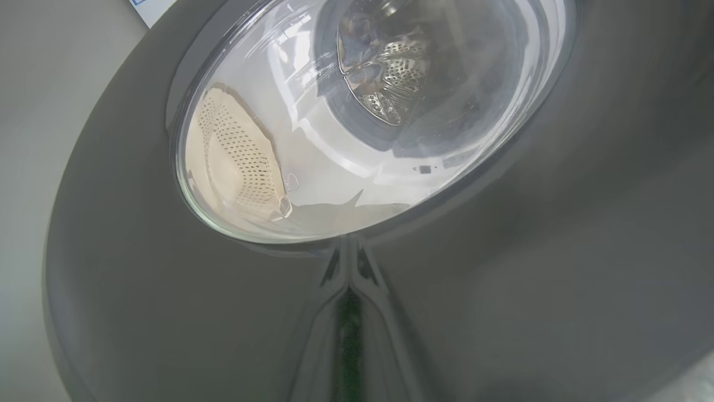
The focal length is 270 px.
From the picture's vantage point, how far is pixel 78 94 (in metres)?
0.38

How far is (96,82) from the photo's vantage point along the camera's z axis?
1.300ft

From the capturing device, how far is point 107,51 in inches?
15.91

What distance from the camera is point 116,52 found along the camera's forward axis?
0.41m

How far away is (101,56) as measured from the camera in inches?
15.64

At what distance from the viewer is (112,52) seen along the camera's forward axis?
0.41 m

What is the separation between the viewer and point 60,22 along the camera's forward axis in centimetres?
35.1
